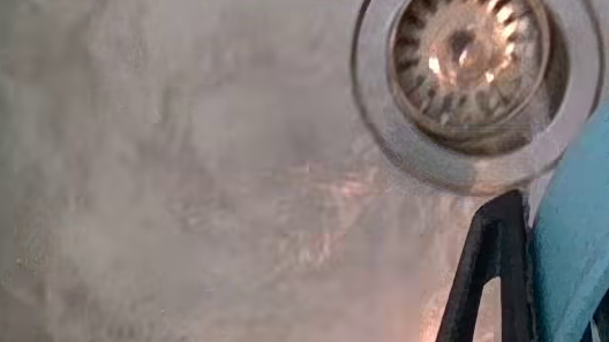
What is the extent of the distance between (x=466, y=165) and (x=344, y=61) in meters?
0.072

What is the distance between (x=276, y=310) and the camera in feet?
1.123

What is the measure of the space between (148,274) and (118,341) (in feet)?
0.105

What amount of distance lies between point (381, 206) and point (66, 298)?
0.140 metres

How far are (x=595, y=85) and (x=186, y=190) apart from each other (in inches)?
7.60

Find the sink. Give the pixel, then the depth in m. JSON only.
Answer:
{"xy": [121, 230], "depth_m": 0.339}

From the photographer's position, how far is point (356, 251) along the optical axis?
344 mm

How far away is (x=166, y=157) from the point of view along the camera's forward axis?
0.338m

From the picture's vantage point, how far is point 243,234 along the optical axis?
340 mm

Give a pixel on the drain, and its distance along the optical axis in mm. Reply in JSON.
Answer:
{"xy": [470, 53], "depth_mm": 340}

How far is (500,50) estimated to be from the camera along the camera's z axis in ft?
1.116

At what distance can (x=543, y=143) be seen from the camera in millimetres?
346

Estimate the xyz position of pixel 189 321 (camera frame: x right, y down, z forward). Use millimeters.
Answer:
(-49, 67, 341)

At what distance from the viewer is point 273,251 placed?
34.1cm

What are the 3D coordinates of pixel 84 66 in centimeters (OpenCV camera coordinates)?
(-8.6, -4.1, 33.5)

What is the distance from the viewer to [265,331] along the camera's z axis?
34.2 centimetres
